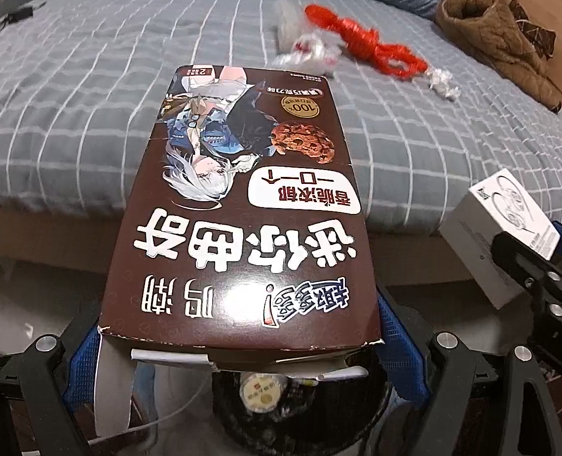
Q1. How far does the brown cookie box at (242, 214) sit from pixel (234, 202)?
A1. 0.2 inches.

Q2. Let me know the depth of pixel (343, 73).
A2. 15.0 inches.

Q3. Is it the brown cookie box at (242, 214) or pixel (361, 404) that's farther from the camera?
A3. Pixel (361, 404).

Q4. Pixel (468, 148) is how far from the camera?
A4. 13.1 inches.

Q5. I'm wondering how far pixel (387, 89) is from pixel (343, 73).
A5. 2.6 inches.

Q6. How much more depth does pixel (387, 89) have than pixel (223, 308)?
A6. 11.5 inches.

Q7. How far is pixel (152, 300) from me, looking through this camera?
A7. 3.2 inches.

